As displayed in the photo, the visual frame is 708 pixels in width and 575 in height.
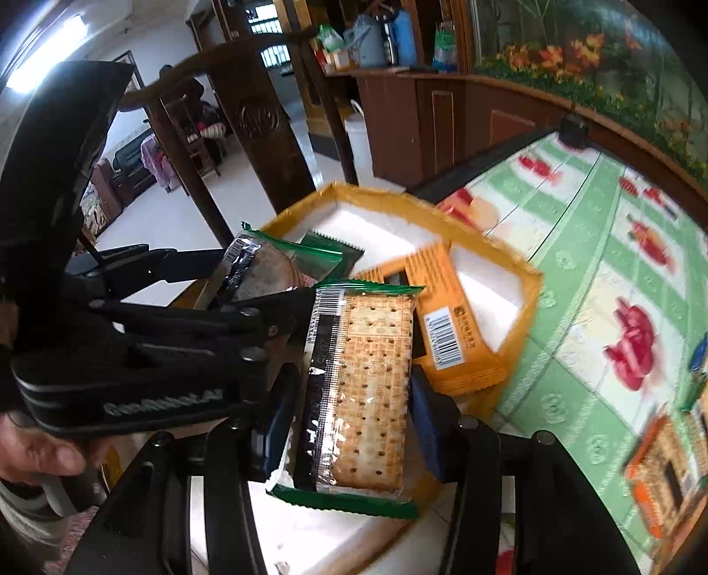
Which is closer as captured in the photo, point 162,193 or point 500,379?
point 500,379

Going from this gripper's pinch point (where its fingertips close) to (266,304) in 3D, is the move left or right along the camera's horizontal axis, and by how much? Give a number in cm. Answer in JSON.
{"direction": "left", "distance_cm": 3.8}

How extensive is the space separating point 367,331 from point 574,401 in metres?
0.15

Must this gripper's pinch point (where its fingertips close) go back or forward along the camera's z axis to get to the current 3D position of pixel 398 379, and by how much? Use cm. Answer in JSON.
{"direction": "back", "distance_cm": 2.9}

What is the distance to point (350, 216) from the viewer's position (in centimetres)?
23.1

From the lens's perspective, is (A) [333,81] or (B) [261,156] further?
(A) [333,81]

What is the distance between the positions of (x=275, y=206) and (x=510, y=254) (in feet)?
1.66

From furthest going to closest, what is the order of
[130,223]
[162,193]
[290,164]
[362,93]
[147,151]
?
[162,193], [130,223], [147,151], [362,93], [290,164]

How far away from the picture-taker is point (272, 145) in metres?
0.48

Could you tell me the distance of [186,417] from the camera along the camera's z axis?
0.213 ft

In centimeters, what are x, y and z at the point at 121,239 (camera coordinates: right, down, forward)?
(-251.3, -65.9, 214.1)

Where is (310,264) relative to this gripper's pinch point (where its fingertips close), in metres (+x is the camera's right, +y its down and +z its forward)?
(-0.026, -0.058, 0.037)

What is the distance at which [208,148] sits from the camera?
7.171ft

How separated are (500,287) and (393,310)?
9.3 cm

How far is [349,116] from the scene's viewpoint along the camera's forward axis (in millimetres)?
1620

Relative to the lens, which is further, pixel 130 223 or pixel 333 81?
pixel 130 223

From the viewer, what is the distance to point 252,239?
0.526ft

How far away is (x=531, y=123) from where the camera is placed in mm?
783

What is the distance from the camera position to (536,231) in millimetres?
213

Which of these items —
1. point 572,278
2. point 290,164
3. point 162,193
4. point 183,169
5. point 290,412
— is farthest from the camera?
point 162,193

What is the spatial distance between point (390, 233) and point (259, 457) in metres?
0.19

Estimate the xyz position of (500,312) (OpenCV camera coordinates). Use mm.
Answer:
(102, 9, 166)

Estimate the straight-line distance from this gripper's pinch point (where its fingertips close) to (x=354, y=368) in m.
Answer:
0.03

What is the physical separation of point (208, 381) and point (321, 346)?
53 millimetres

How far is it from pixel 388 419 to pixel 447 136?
144.3 centimetres

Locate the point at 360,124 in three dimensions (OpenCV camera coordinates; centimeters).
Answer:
(6.2, -114.1, 151.5)

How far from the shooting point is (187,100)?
1.62 m
